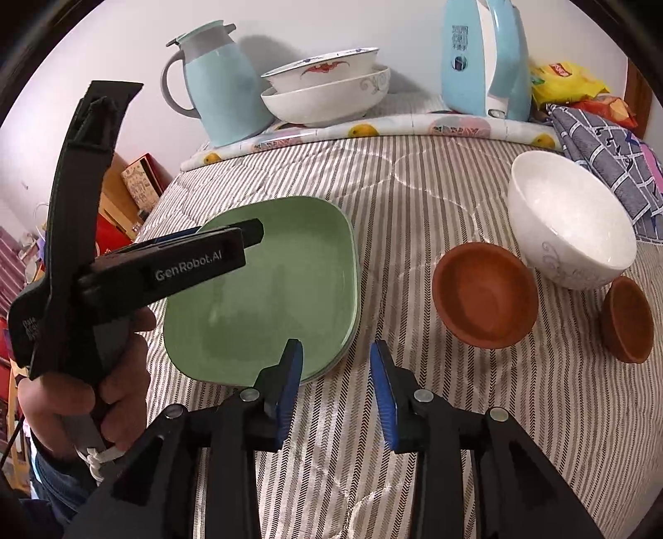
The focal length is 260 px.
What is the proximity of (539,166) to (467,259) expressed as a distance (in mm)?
117

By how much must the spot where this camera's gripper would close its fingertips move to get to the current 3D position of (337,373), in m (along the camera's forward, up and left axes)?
(0.029, -0.022, 0.000)

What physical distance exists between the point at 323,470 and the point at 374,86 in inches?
15.27

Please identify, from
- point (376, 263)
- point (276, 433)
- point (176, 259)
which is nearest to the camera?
point (276, 433)

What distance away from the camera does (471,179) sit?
0.217 m

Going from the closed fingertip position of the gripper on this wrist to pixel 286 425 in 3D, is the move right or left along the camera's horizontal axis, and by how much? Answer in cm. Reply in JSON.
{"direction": "left", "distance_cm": 1.8}

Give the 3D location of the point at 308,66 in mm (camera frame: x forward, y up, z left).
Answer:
(221, 258, 33)

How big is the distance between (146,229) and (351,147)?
0.340 m

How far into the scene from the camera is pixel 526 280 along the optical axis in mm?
130

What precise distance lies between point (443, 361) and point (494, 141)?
28.3 centimetres

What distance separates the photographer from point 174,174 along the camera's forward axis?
607mm

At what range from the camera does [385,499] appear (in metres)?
0.111

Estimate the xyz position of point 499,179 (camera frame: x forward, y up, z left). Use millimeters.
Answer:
(210, 108, -170)

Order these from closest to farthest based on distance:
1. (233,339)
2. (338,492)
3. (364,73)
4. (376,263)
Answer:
(338,492) < (233,339) < (376,263) < (364,73)

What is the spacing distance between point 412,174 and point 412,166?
15 millimetres

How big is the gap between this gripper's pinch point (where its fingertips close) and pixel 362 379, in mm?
37

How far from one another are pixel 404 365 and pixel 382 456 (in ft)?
0.194

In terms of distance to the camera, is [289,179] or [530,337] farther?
[289,179]

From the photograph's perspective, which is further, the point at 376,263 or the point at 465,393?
the point at 376,263

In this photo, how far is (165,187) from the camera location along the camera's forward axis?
0.630 m

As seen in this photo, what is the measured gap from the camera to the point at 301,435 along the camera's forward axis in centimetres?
14.2

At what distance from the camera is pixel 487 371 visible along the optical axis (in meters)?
0.135

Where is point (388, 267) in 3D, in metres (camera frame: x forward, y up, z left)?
(0.190, 0.012, -0.039)

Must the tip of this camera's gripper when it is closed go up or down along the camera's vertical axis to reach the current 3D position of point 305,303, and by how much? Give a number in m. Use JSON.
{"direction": "up", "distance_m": 0.022}

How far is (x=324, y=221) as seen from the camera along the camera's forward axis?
0.186 metres

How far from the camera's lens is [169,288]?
0.086 metres
